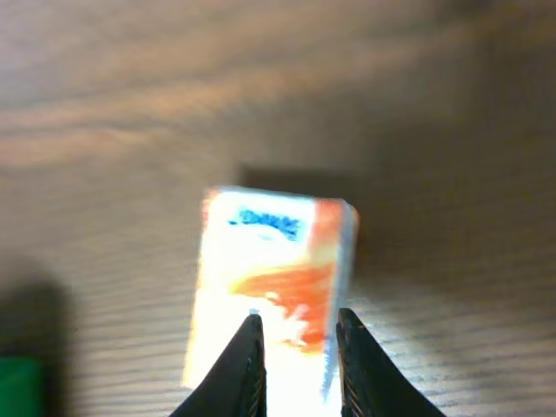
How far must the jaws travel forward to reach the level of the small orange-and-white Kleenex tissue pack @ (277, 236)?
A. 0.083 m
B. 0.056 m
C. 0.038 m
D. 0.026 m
C
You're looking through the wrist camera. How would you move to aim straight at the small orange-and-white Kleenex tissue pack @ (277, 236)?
Left by 0.005 m / up by 0.010 m
